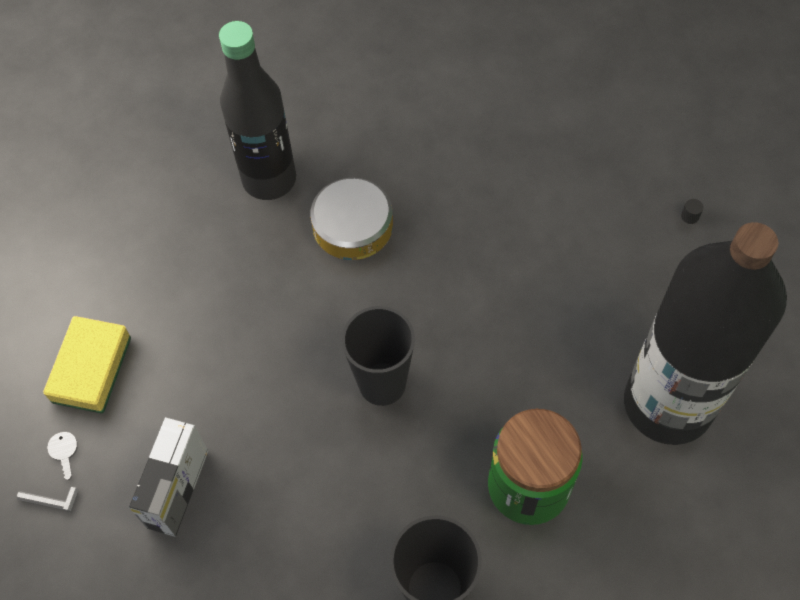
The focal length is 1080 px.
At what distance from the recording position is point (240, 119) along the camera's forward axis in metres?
1.04

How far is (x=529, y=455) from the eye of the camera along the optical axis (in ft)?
2.99

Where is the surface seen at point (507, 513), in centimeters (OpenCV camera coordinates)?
(9.8, 19.4, 98.3)

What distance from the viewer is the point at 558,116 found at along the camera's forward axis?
3.955ft

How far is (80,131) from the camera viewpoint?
121.0 cm

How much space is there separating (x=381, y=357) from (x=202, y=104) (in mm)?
383

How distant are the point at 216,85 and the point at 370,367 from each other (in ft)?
1.31

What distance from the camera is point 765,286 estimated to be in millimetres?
797

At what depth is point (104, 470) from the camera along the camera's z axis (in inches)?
40.49

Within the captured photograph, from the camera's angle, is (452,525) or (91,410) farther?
(91,410)

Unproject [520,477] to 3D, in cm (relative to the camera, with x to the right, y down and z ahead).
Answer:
(10.1, 14.8, 90.3)

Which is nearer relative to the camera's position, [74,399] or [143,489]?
[143,489]

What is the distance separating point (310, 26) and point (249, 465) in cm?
54.0

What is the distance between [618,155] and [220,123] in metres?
0.44

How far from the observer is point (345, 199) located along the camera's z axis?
1.12 m

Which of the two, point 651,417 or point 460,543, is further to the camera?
point 651,417

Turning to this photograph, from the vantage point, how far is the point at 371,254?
3.680ft
